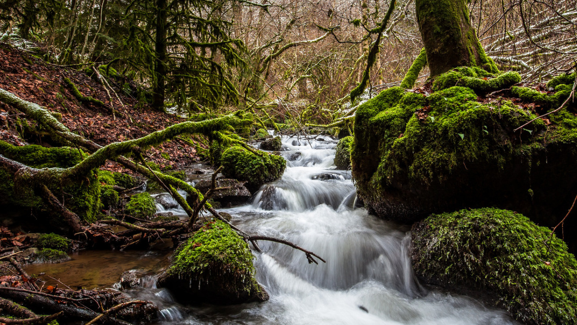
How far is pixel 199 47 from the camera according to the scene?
7627mm

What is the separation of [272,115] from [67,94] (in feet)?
27.3

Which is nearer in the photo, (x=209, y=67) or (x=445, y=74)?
(x=445, y=74)

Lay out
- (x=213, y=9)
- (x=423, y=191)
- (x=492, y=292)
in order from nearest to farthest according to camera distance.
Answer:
(x=492, y=292)
(x=423, y=191)
(x=213, y=9)

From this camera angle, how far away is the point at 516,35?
268 inches

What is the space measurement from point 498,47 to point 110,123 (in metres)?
8.78

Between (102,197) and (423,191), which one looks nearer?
(423,191)

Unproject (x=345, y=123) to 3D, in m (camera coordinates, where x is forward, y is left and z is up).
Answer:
(7.94, -1.42, 1.00)

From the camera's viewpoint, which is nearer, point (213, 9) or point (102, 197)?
point (102, 197)

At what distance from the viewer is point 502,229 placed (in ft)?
10.4

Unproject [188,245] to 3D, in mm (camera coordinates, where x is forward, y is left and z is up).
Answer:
(3436, 1005, -825)

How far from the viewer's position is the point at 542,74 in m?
6.28

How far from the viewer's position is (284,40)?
11021 mm

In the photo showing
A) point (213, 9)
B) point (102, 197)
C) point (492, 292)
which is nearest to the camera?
point (492, 292)

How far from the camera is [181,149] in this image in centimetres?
914

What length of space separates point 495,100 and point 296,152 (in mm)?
7078

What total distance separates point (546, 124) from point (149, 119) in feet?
25.5

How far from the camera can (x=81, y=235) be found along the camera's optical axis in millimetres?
4099

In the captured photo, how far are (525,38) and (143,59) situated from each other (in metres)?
8.58

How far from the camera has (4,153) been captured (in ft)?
13.4

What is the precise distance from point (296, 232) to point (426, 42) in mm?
3376

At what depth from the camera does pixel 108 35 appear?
10100 mm

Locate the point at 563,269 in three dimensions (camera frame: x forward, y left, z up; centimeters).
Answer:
(302, -257, -99)
